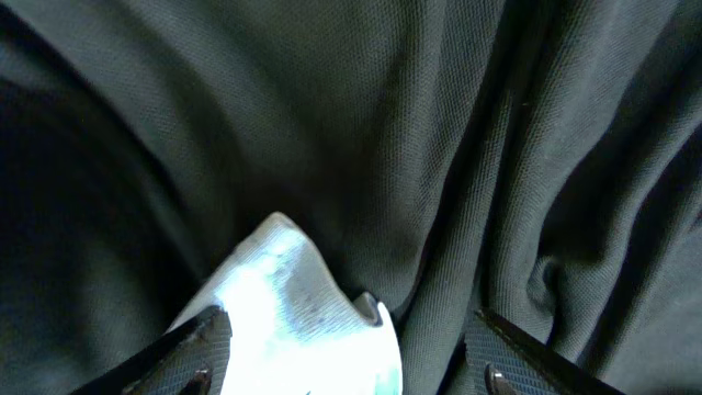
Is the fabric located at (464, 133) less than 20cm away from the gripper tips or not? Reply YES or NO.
YES
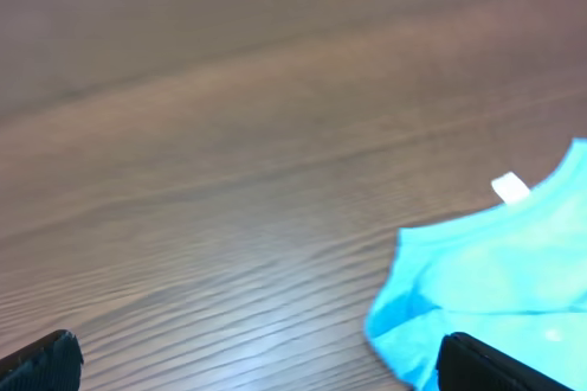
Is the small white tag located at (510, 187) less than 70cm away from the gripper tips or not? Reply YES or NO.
YES
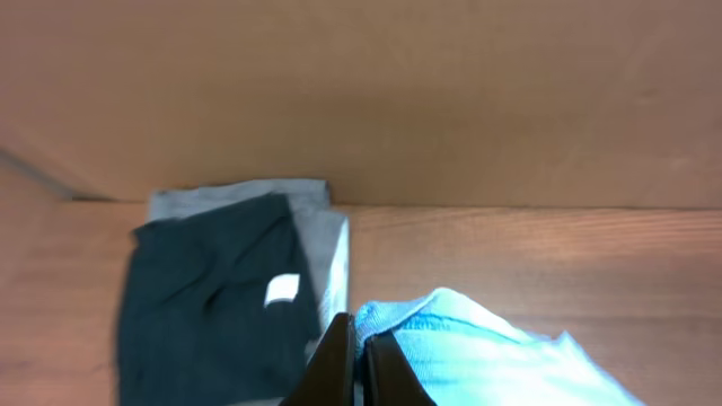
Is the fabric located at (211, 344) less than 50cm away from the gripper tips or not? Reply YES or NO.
YES
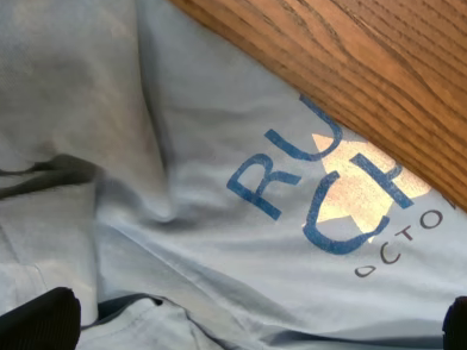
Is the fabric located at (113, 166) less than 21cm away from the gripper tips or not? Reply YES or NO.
YES
